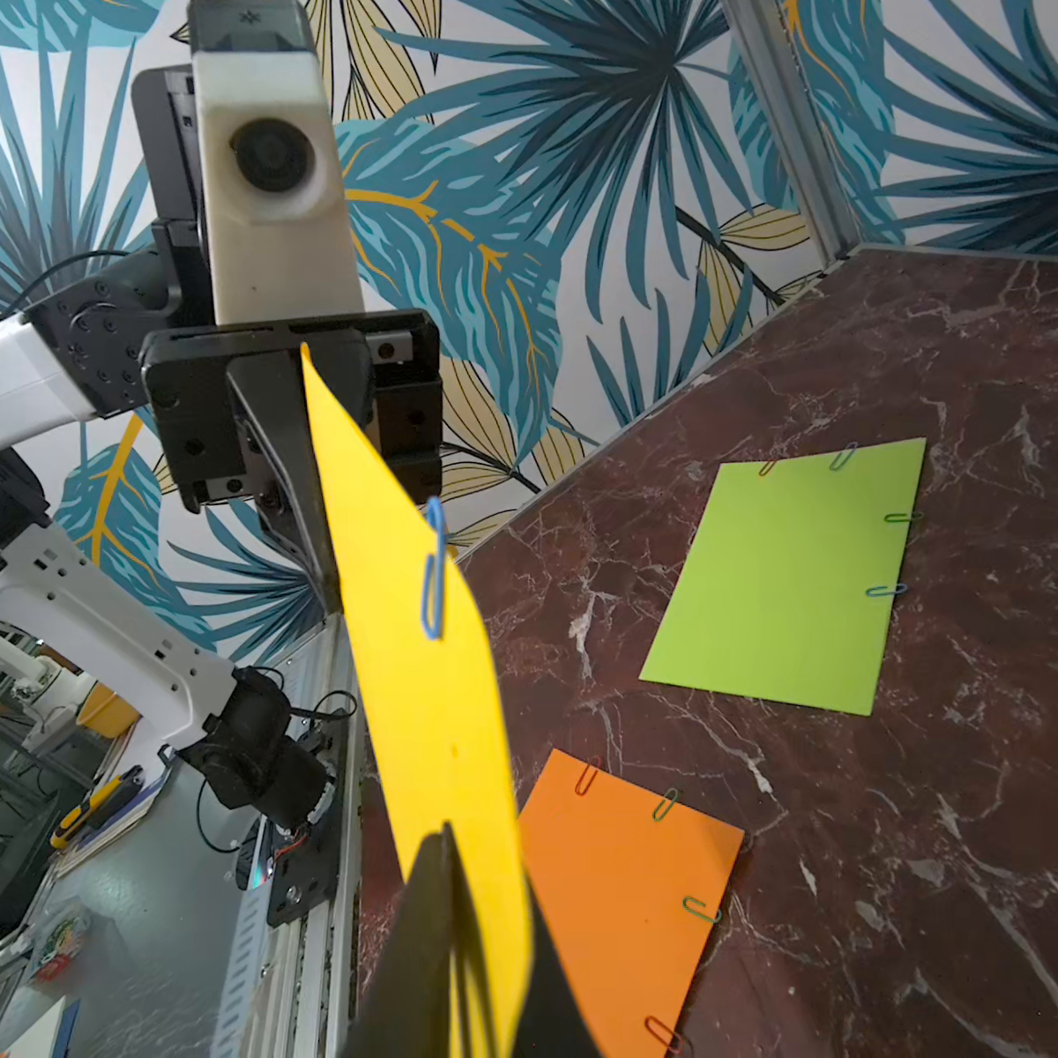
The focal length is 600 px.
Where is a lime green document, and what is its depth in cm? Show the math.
Location: (772, 626)
Endpoints: (693, 541), (895, 582)
Span in the image = √((895 - 693)² + (582 - 541)²) = 206 px
Real span ≈ 14.7 cm
Distance from the camera = focal length · real span / span in the image = 600 · 14.7 / 206 = 42.8 cm
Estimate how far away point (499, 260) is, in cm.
68.7
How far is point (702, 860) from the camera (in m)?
0.326
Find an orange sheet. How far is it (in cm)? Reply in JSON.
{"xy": [614, 865], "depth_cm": 35.6}
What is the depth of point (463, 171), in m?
0.644
